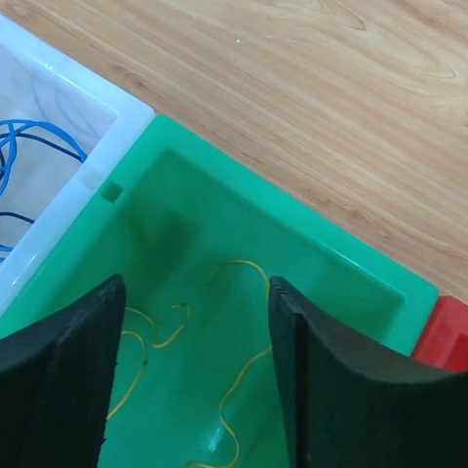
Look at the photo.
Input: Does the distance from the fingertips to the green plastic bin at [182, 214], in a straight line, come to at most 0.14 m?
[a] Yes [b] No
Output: [a]
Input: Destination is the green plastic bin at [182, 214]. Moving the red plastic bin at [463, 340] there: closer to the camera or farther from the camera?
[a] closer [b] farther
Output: [b]
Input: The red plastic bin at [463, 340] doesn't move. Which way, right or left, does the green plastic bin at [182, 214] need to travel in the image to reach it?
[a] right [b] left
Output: [a]
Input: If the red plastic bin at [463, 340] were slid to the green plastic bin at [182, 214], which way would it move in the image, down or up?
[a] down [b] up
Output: [b]
